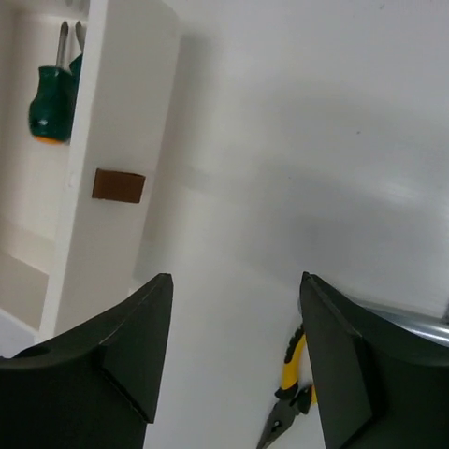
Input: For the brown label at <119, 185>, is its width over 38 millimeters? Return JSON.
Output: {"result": false}
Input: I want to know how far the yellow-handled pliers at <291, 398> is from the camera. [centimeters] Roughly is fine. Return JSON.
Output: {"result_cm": 32}
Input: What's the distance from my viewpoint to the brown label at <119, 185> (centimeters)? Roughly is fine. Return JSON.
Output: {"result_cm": 26}
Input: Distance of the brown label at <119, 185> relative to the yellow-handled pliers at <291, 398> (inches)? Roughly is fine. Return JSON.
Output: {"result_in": 9}
